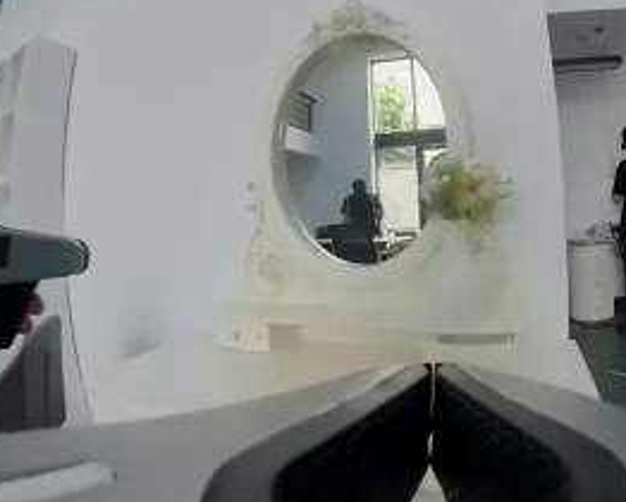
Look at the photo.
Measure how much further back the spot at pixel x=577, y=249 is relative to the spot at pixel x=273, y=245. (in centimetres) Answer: 182.1 centimetres.
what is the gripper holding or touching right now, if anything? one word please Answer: nothing
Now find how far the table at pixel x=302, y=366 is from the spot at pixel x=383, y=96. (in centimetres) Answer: 71.6 centimetres.
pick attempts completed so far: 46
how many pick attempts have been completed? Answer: 46 pick attempts have been completed so far.
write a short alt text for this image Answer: a gripper's view of an ornate white vanity with an oval mirror and flowers.
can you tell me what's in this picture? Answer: a white vanity with an oval mirror and a bunch of pale flowers stands against a white wall, with dark gripper jaws in the foreground.
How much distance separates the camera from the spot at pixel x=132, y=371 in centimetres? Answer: 88.5 centimetres.
